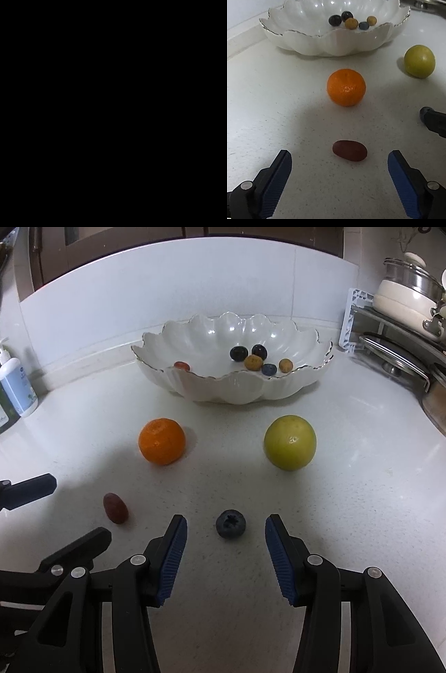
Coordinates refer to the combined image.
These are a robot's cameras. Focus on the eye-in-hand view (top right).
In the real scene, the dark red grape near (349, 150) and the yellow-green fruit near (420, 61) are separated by 15.2 cm, point to point.
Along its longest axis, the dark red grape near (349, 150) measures 3.4 cm.
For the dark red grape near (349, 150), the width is 1.9 cm.
